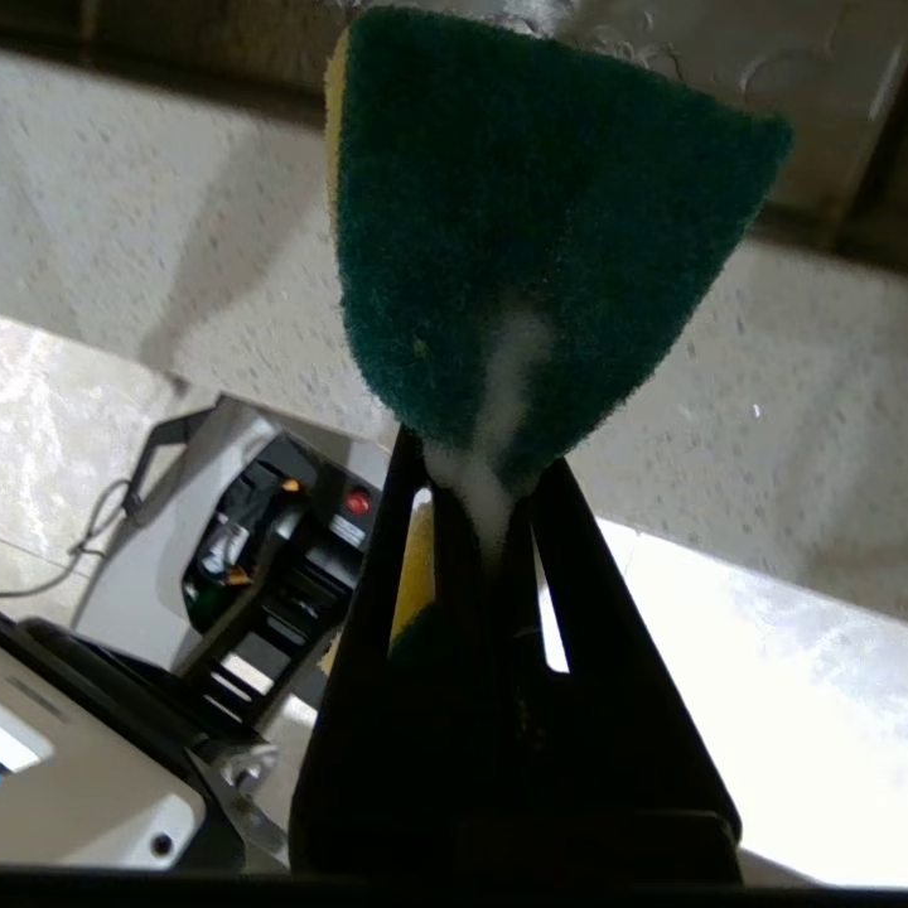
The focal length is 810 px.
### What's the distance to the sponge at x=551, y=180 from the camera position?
91 mm

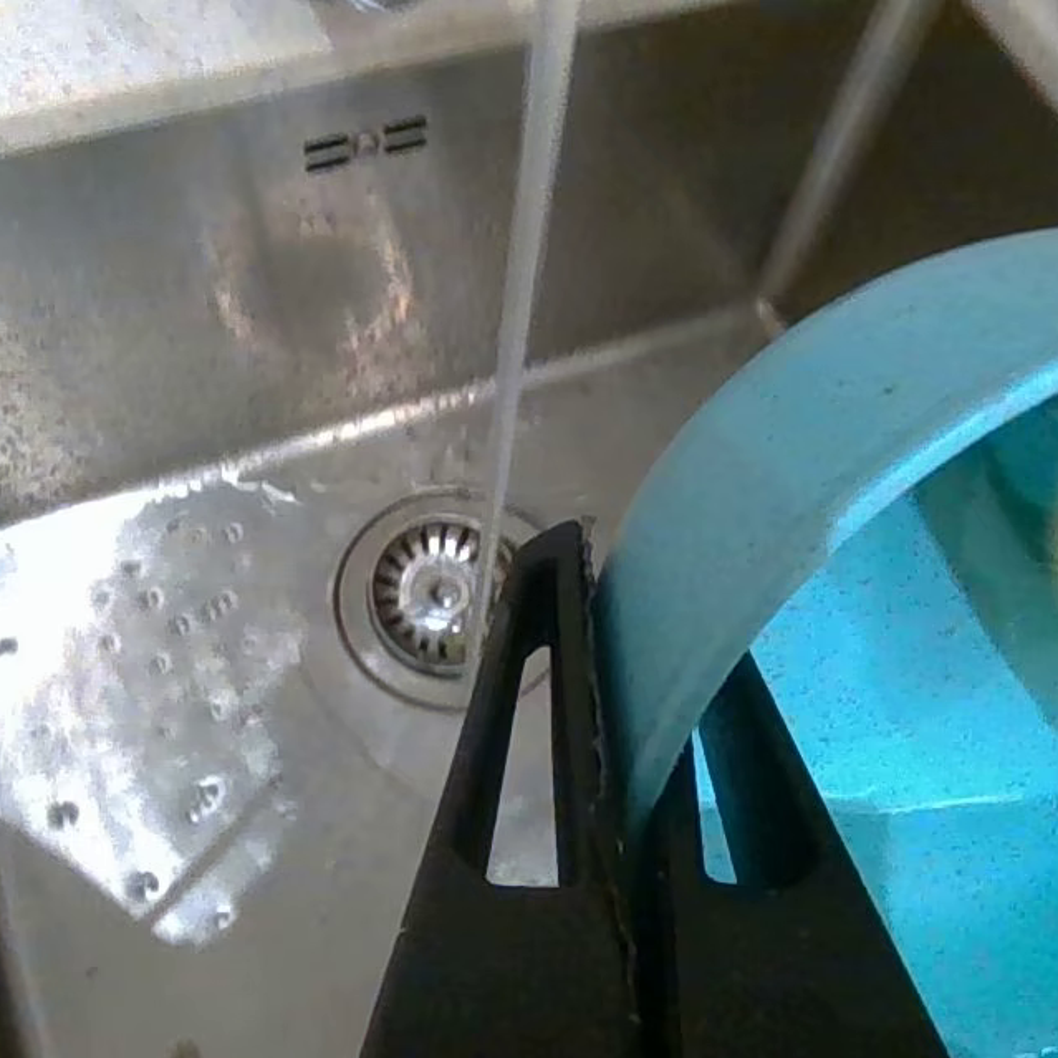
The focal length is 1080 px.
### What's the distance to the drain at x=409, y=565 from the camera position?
522 mm

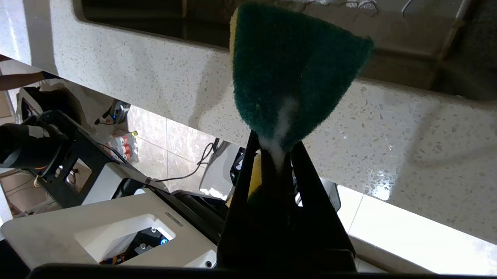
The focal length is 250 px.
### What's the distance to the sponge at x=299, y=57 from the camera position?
89 mm

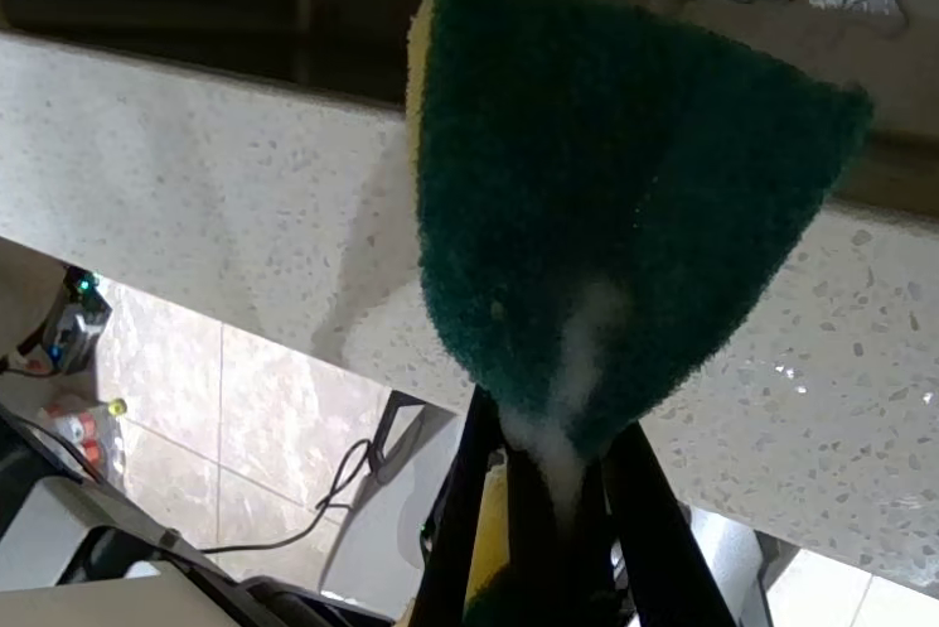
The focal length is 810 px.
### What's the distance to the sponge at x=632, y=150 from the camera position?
88 mm

